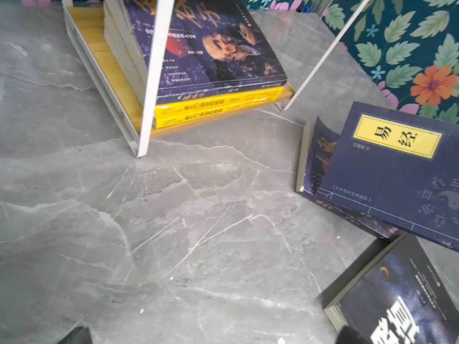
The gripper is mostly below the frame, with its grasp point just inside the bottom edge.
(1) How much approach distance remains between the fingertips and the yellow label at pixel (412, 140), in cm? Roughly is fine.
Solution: 24 cm
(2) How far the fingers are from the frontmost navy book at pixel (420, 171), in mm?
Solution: 342 mm
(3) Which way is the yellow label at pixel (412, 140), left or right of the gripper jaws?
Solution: right
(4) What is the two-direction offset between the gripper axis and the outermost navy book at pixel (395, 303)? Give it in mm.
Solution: 251 mm right, 186 mm down
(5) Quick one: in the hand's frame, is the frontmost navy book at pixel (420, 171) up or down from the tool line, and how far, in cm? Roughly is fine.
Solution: 2 cm down
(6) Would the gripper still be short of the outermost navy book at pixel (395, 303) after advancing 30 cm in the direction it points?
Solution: no
